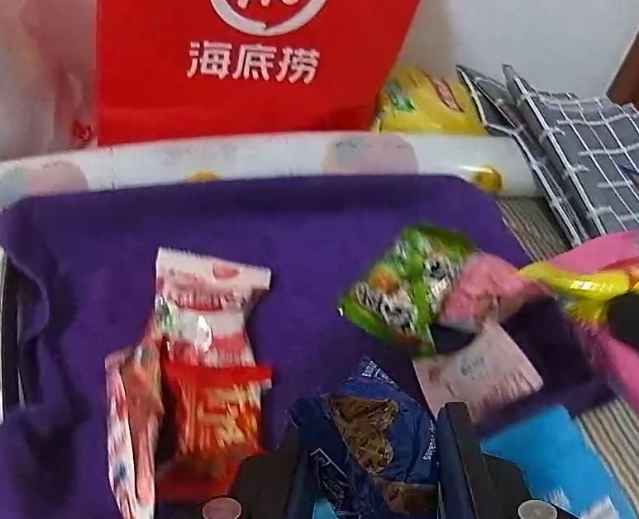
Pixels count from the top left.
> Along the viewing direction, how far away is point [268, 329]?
293 millimetres
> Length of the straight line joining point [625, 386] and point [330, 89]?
307 millimetres
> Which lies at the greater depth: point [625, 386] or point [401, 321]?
point [401, 321]
